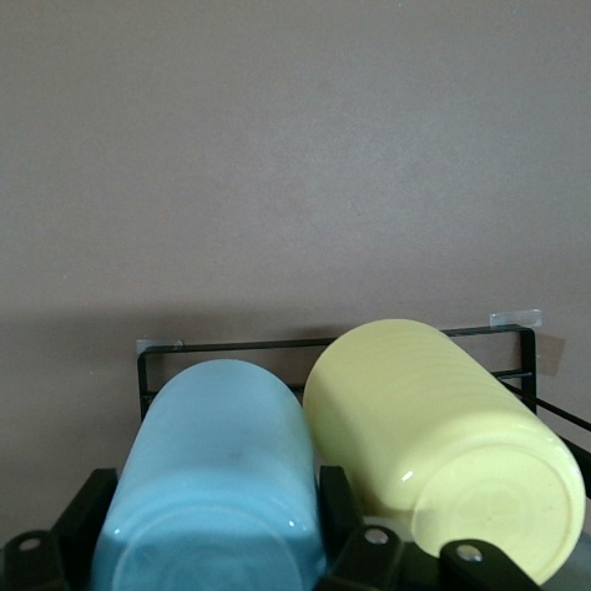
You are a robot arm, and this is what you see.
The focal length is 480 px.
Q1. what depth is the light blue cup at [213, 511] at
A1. Approx. 10.9 cm.

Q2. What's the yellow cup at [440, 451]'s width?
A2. Approx. 5.1 cm.

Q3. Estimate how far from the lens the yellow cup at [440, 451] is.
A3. Approx. 12.4 cm.

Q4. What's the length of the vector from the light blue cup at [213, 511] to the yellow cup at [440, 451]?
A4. Approx. 6.0 cm.

